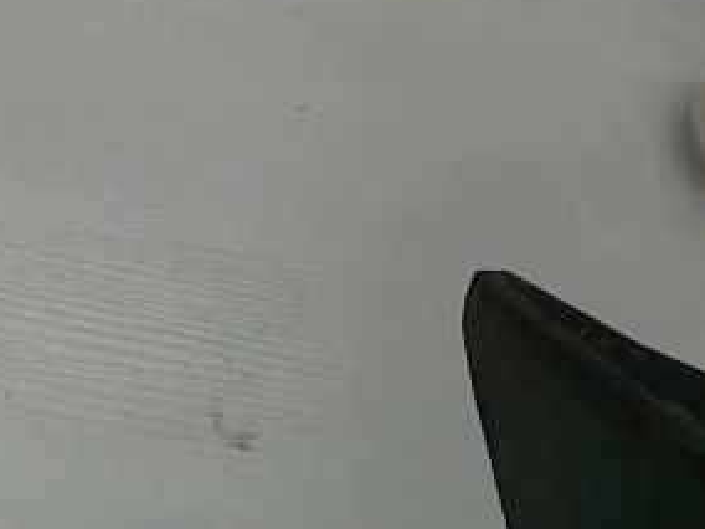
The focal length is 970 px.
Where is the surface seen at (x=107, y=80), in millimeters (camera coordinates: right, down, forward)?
(-95, -71, 363)

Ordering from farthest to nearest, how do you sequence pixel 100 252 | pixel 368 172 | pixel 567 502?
pixel 368 172
pixel 100 252
pixel 567 502

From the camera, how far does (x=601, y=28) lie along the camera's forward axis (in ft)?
1.363

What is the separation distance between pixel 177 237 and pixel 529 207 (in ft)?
0.451

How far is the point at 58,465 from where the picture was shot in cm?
33.0

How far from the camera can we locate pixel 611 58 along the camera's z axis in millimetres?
413

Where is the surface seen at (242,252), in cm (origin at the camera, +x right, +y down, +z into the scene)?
(-4.2, -0.5, 36.1)

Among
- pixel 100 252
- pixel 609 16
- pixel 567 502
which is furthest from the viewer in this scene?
pixel 609 16

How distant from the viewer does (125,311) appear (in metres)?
0.347

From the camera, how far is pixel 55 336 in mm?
339

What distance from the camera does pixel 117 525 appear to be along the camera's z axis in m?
0.331

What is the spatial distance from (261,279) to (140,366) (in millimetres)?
55

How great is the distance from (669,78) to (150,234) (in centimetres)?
22.4

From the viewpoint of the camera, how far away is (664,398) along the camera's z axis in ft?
0.326

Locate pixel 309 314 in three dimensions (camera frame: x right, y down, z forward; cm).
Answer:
(-1.7, 1.8, 36.2)

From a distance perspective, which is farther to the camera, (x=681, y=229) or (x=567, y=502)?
(x=681, y=229)

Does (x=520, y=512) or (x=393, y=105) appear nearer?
(x=520, y=512)

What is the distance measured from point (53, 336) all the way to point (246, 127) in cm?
10.8

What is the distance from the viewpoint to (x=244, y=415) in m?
0.349

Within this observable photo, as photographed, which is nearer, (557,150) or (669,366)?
(669,366)

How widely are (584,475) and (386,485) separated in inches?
9.82

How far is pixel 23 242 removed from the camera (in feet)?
1.126
